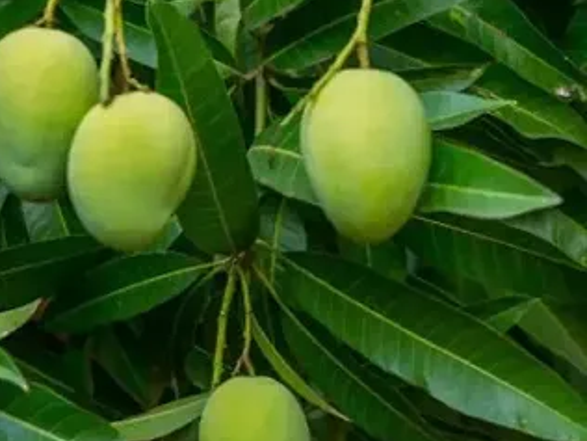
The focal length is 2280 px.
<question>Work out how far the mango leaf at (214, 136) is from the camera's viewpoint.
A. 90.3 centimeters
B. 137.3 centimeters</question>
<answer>B. 137.3 centimeters</answer>
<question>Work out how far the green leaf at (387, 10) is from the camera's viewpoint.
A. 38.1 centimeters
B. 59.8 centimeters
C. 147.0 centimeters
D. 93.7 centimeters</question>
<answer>C. 147.0 centimeters</answer>
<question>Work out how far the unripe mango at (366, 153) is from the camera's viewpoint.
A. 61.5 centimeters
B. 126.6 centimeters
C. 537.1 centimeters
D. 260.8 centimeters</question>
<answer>B. 126.6 centimeters</answer>
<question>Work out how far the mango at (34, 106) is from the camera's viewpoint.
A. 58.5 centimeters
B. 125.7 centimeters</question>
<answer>B. 125.7 centimeters</answer>
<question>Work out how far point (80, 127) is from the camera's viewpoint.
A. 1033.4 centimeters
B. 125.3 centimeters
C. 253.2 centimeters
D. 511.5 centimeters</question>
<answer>B. 125.3 centimeters</answer>
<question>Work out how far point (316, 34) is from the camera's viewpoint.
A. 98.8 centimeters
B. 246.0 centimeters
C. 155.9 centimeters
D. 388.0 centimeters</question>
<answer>C. 155.9 centimeters</answer>
